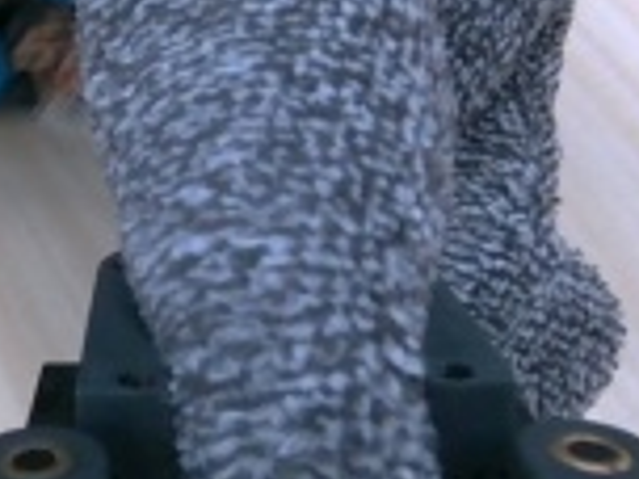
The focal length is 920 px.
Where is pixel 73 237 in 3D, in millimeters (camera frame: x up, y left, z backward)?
(1, 58, -209)

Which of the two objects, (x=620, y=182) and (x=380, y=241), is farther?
(x=620, y=182)

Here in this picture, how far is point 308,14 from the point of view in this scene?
0.086m

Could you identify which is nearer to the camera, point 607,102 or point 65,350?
point 65,350

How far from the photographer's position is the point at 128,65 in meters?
0.087

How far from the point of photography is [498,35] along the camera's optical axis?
0.119 m

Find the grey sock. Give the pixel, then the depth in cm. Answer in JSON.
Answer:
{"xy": [313, 136], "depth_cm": 8.2}

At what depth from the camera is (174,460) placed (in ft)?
0.240

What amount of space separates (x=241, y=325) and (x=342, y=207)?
0.014 m

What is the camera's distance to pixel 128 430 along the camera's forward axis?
73mm

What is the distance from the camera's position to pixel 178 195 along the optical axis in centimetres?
8.1

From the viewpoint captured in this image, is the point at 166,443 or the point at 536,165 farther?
the point at 536,165

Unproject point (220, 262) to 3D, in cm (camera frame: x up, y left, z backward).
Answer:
(-0.2, 0.9, -7.8)

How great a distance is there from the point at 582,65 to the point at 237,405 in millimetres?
194

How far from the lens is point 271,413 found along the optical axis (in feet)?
0.237

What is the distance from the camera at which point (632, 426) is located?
0.648 ft
